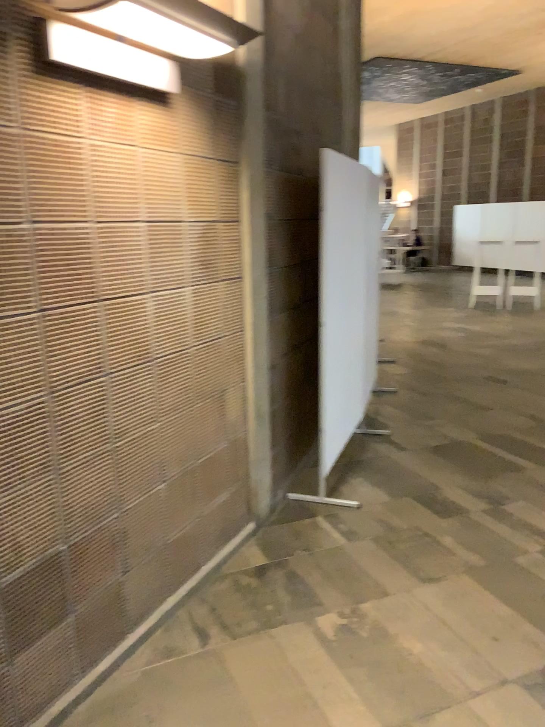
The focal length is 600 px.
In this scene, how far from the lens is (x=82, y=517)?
79.8 inches

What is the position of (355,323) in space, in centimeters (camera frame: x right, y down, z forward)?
(56, -21, 403)

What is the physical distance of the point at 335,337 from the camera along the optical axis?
3652 mm

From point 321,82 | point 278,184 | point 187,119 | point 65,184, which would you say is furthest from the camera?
point 321,82

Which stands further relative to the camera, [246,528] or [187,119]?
[246,528]

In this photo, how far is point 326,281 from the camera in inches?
138

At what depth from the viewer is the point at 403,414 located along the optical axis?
16.1 feet

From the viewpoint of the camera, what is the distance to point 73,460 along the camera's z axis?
198cm

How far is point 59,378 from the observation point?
189cm

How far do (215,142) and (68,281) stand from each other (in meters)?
1.07

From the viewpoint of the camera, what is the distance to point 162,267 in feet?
7.62

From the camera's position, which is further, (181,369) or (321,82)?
(321,82)

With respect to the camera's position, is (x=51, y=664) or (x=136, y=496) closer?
(x=51, y=664)

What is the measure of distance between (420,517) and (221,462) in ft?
3.84

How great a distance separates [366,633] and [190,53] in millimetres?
2176

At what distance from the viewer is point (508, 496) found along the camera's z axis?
3.46 meters

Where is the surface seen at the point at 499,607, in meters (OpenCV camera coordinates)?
(0.94, 1.03, 2.47)

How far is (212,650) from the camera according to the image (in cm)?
226

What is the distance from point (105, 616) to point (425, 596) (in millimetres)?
1316

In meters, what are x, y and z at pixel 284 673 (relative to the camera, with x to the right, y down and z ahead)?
(0.04, 1.13, 2.15)

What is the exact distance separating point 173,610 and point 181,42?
83.2 inches

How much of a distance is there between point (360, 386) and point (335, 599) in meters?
2.32

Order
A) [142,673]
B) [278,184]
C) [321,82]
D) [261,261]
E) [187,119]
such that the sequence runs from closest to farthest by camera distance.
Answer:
[142,673], [187,119], [261,261], [278,184], [321,82]
